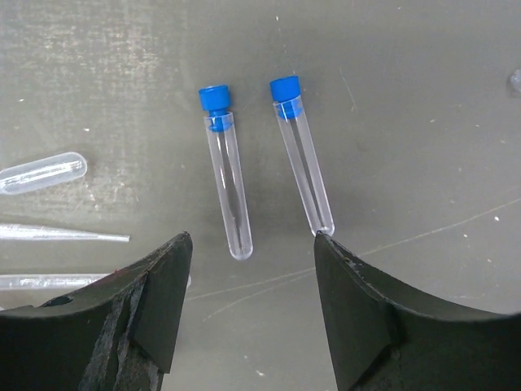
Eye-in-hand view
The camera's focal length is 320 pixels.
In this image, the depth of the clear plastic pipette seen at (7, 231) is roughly 156mm.
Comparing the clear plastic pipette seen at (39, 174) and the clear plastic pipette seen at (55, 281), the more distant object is the clear plastic pipette seen at (55, 281).
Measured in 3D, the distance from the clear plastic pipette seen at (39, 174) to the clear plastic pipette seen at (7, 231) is 37mm.
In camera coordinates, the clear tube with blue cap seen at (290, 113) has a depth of 143mm.
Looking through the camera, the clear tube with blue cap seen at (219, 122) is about 139mm away.
